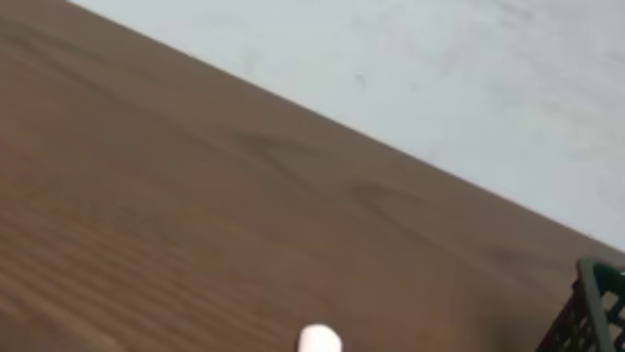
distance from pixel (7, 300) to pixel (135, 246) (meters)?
About 0.086 m
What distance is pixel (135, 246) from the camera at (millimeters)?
About 393 mm
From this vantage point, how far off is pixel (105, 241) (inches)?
About 15.1 in
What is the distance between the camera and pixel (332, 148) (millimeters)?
About 598 mm
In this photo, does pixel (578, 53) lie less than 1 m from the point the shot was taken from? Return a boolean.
True
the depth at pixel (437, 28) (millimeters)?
About 581 mm
